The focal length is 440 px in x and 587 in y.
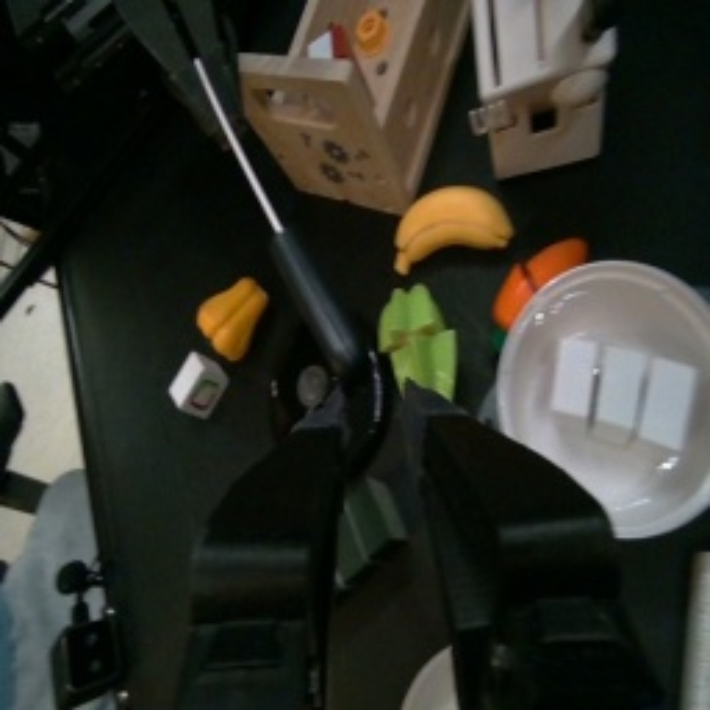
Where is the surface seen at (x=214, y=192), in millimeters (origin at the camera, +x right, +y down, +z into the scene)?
(-177, -156, 551)

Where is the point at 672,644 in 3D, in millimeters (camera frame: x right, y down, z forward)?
(187, 127, 253)

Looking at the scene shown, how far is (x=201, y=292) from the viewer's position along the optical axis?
20.35 inches

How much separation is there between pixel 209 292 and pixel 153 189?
0.200 metres

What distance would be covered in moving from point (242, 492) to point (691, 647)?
286 mm

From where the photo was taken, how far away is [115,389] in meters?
0.547

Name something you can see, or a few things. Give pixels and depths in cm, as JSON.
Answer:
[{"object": "white plate", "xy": [603, 389], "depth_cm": 25.8}]

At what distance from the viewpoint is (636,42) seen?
1.160ft

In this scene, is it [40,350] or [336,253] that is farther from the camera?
[40,350]

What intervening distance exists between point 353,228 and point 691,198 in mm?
275

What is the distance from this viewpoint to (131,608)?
1.468 ft

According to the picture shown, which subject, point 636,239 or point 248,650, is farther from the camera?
point 636,239

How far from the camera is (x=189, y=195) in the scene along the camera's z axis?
1.884ft

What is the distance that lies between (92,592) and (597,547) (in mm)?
538

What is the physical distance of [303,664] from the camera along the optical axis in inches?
2.67

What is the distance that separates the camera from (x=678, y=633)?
253 millimetres

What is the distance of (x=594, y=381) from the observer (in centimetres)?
26.2

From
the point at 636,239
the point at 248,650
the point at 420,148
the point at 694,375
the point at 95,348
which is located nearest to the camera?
the point at 248,650
